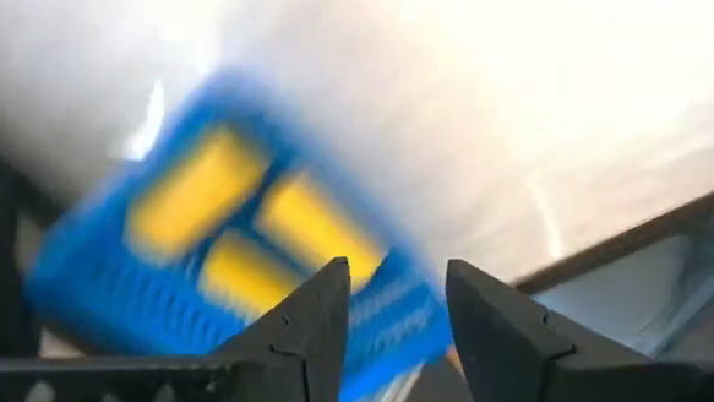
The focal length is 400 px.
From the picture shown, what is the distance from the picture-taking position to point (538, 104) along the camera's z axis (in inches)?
8.34

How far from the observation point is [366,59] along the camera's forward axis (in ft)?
0.618

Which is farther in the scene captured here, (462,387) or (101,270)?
(462,387)

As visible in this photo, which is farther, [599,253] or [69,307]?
[599,253]

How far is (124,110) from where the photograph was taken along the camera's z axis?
0.609 feet

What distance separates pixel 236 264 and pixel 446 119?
0.136 m

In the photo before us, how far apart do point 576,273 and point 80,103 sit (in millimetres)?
320

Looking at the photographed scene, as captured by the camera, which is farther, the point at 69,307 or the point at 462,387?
the point at 462,387

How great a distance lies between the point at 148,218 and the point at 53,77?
73 millimetres

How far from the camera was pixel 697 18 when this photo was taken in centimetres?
19.8

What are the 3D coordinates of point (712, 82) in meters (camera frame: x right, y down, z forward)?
(0.200, -0.066, 0.218)

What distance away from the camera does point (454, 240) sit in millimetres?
254

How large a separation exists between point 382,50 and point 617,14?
0.118 meters

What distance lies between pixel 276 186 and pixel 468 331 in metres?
0.114

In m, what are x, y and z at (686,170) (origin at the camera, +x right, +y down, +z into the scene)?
(0.212, -0.019, 0.249)

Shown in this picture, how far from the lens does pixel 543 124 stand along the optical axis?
0.716ft

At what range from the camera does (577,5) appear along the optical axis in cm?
18.7

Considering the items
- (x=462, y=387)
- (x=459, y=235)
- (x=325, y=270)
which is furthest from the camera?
(x=462, y=387)

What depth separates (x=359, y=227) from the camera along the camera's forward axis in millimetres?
194

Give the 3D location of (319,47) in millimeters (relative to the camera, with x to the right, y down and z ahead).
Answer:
(-17, -71, 183)

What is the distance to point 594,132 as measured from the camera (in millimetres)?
225

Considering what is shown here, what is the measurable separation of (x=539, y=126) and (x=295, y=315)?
19.6cm

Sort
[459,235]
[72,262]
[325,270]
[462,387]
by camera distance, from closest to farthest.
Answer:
[325,270], [72,262], [459,235], [462,387]
